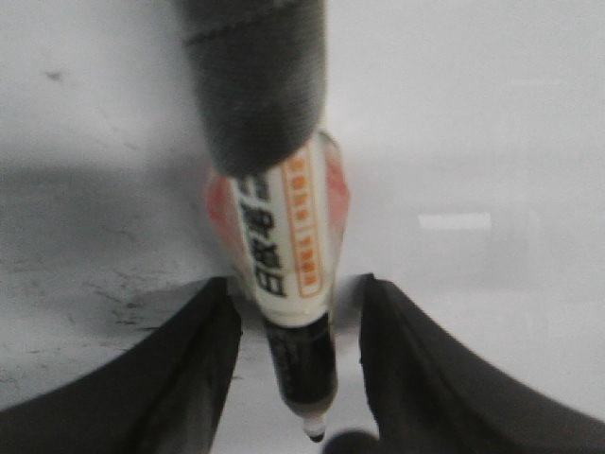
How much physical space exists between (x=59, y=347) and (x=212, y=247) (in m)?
0.062

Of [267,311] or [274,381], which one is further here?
[274,381]

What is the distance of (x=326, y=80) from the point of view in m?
0.086

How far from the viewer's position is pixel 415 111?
92mm

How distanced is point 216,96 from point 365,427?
13.4 cm

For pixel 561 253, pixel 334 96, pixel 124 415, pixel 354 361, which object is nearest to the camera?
pixel 124 415

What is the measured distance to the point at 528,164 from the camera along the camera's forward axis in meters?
0.101

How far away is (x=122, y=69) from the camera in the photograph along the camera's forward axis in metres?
0.085

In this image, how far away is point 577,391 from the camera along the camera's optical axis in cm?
15.9

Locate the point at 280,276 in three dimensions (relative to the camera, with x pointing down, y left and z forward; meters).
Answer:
(0.014, 0.005, 0.090)

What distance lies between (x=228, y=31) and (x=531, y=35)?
5.4 centimetres

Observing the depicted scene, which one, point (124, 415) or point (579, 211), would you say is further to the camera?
point (579, 211)

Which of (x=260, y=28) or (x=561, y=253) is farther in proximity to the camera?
(x=561, y=253)

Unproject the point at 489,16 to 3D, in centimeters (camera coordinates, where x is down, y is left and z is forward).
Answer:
(-3.3, -3.2, 8.1)

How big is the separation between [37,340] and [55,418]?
82 millimetres

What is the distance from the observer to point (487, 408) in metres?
0.067

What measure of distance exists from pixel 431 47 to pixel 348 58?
0.049 feet

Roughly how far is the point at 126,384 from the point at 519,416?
5.8 centimetres

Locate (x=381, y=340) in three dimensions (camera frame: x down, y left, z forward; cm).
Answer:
(3.0, -1.7, 10.2)

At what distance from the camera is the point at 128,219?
10.7 cm

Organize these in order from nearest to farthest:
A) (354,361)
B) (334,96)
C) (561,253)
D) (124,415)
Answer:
(124,415)
(334,96)
(561,253)
(354,361)

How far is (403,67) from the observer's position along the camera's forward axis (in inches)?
3.40

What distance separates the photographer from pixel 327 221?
0.092 m
